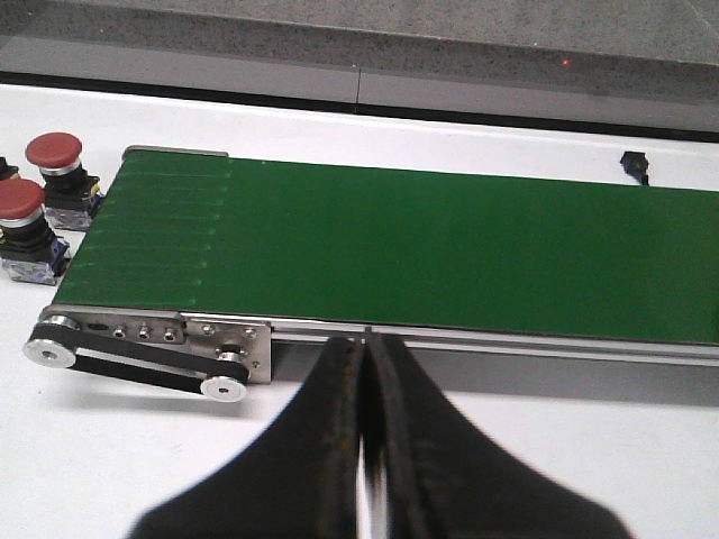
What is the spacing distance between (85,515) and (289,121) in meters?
0.401

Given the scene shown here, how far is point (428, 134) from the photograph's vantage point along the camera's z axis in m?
0.589

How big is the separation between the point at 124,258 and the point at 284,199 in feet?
0.375

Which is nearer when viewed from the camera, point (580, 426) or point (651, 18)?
point (580, 426)

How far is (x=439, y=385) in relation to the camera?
38.2 centimetres

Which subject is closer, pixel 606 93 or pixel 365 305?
pixel 365 305

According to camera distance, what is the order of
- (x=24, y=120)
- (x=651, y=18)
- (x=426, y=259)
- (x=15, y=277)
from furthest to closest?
(x=651, y=18), (x=24, y=120), (x=15, y=277), (x=426, y=259)

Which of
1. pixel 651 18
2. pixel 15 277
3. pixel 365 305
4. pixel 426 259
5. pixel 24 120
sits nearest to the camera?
pixel 365 305

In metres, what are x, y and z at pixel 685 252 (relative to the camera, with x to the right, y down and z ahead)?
(0.230, 0.005, 0.393)

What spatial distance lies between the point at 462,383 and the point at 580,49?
0.355 m

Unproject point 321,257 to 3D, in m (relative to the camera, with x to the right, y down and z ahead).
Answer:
(-0.025, 0.009, 0.362)

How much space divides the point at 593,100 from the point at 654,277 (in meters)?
0.280

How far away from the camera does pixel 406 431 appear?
0.250 feet

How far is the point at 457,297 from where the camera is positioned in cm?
34.8

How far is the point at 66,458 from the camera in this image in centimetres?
32.8

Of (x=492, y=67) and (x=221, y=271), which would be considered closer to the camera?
(x=221, y=271)

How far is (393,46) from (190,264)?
317mm

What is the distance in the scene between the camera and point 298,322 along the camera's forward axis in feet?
1.077

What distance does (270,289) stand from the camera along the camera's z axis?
1.119 ft

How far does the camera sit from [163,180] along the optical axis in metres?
0.402

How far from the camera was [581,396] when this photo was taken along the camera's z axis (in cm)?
38.6

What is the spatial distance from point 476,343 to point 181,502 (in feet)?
0.961

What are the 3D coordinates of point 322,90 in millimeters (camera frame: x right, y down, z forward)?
(-40, -165, 591)
